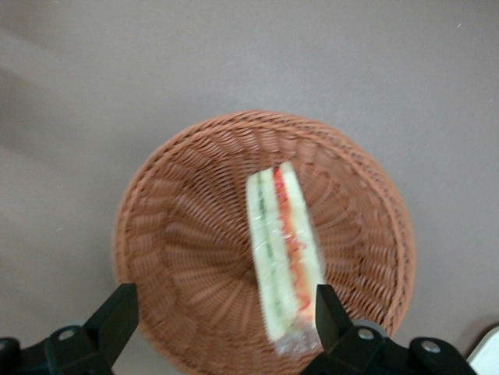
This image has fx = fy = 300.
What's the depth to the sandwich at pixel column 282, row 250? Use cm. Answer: 24.4 cm
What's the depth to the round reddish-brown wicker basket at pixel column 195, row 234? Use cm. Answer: 33.6 cm
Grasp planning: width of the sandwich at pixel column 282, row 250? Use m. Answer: 0.054 m
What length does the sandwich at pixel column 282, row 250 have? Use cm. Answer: 15.7 cm
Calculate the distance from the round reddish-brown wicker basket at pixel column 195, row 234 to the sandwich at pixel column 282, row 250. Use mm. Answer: 127 mm
